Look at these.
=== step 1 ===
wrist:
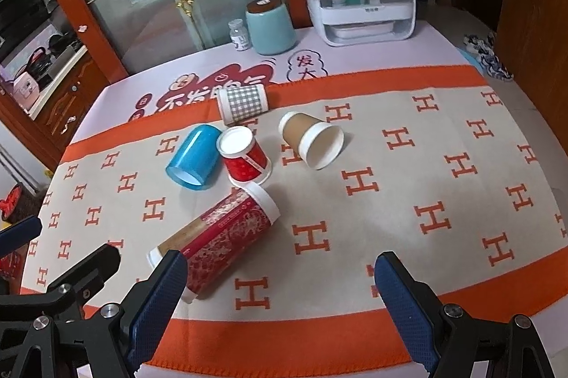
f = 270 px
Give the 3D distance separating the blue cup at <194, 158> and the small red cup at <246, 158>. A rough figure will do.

About 95 mm apart.

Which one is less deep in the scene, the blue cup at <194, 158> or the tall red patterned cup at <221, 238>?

The tall red patterned cup, I think.

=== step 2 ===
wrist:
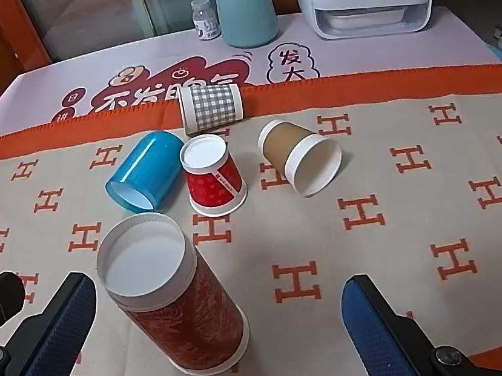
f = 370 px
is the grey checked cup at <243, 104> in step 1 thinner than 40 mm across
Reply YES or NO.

NO

